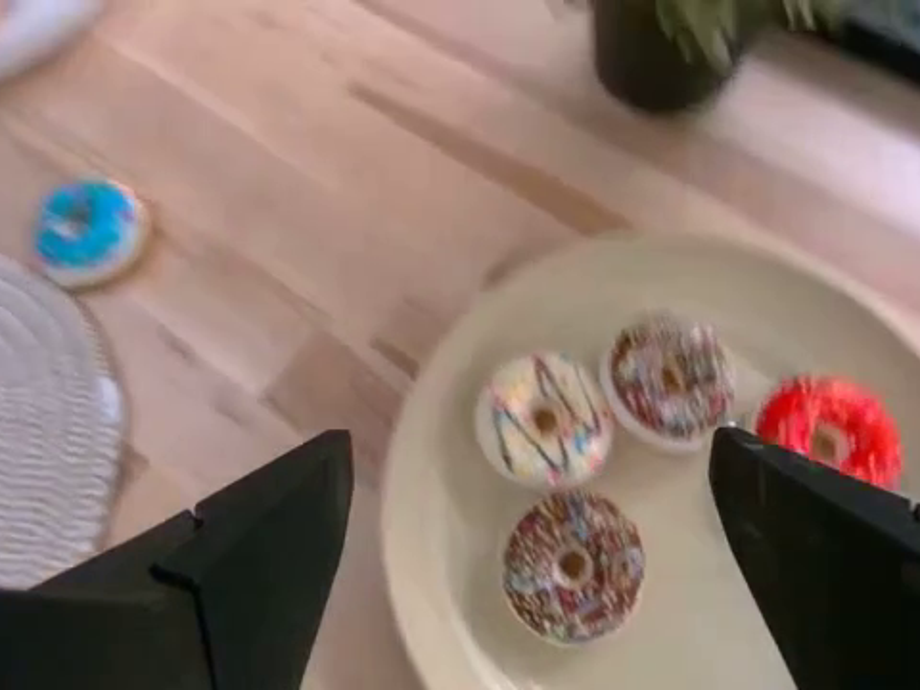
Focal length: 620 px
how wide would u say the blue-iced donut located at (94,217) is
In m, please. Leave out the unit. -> 0.045
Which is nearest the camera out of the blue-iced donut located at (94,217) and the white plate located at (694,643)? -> white plate
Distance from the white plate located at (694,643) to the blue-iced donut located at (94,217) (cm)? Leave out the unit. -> 29.5
